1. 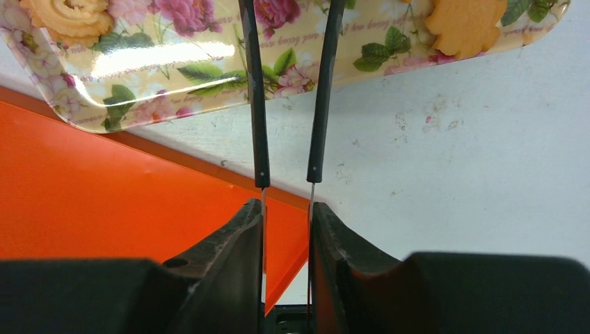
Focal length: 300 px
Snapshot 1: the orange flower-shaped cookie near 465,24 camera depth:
16.2 centimeters
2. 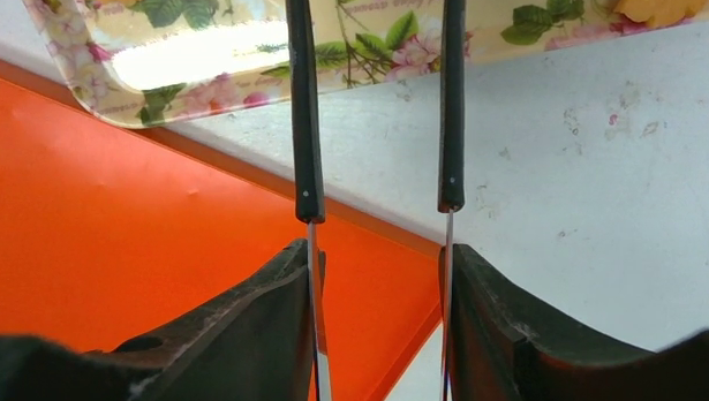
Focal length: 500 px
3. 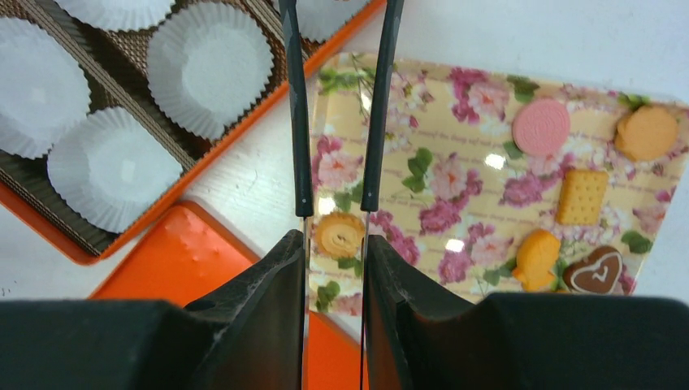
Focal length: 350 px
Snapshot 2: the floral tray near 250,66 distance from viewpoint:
21.7 centimeters
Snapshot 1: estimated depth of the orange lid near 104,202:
22.9 centimeters
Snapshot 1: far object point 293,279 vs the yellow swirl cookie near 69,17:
point 293,279
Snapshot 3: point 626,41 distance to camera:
26.4 centimeters
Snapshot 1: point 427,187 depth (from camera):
24.7 centimeters
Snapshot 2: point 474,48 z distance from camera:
20.4 centimeters
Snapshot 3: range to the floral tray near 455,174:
28.7 centimeters
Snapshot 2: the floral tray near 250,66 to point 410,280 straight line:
13.9 centimeters
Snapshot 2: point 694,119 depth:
22.6 centimeters
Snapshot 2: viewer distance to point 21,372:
3.5 centimeters
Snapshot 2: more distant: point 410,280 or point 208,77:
point 410,280
